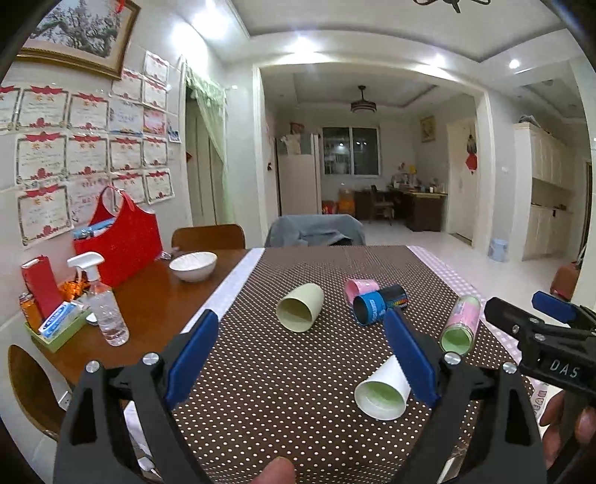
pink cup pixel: (360, 289)
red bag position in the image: (123, 242)
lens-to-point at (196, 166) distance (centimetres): 225
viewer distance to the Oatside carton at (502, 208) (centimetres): not in the image
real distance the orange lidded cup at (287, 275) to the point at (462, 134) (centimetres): not in this picture
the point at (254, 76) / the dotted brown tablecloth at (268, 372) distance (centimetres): 286
